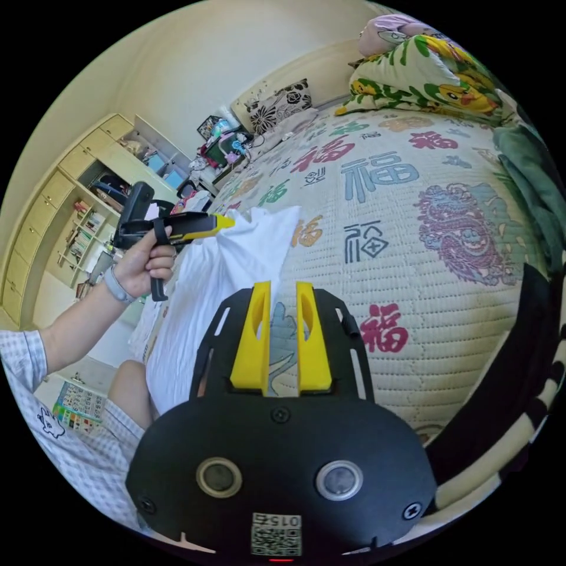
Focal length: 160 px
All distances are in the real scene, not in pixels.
Question: distance pixel (376, 356) and pixel (344, 203)
Answer: approx. 9.5 inches

Question: If I'm looking through this camera, how far away is pixel (140, 244)?
Answer: approx. 7.3 inches

Question: How far away from the viewer does pixel (148, 308) sit?
Answer: approx. 27.6 inches

Question: depth from camera for pixel (277, 301)
Answer: approx. 9.5 inches

Question: How far from the camera would you say pixel (350, 303) is?
Answer: approx. 6.9 inches

Question: Which one is less deep in the scene, pixel (344, 203) or pixel (312, 174)?
Answer: pixel (344, 203)

